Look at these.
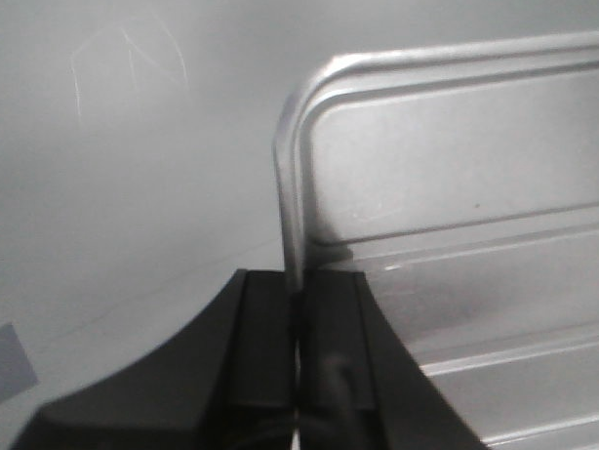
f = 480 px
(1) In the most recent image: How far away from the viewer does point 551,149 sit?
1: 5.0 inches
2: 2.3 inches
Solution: 1
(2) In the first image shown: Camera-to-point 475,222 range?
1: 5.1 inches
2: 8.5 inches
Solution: 1
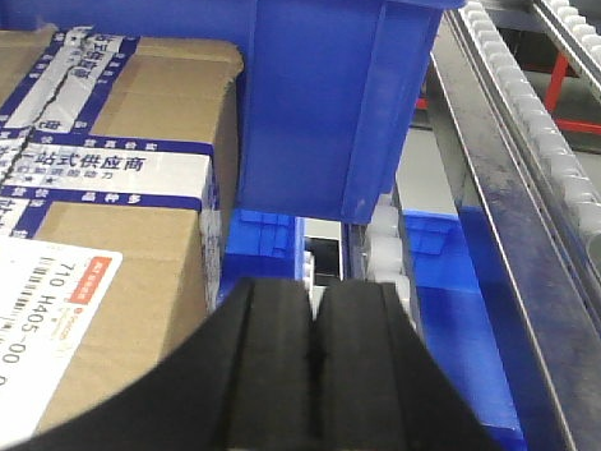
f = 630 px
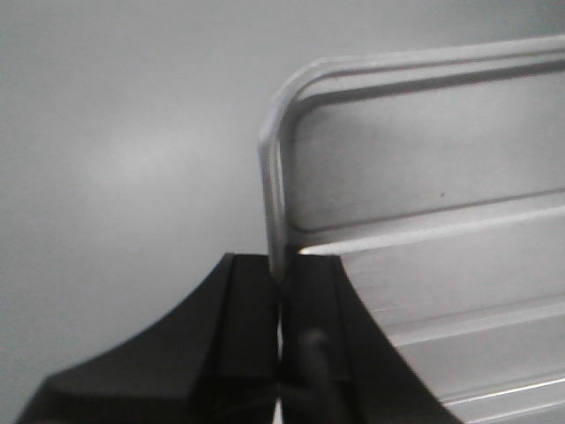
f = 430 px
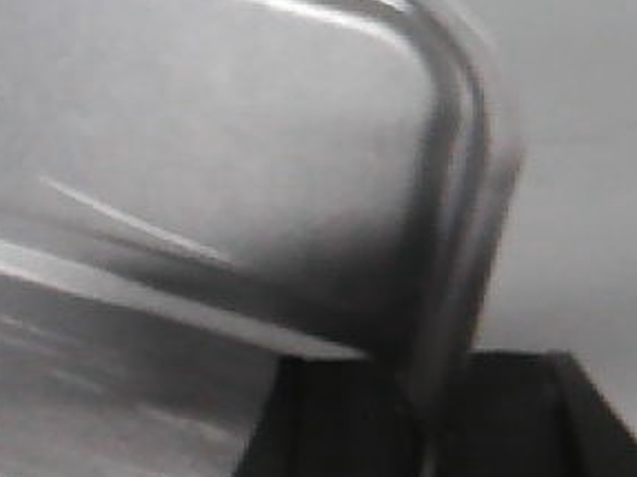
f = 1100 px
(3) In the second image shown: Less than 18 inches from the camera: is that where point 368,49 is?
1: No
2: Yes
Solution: 2
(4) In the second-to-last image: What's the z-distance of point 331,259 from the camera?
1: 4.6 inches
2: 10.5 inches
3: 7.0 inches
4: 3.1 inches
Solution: 1
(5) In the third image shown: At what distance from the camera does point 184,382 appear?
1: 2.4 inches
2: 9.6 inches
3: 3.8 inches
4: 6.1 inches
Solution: 1
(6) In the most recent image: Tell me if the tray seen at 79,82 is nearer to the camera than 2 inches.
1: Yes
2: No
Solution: 2
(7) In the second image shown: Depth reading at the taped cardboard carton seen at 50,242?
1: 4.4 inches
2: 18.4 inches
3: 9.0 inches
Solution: 3
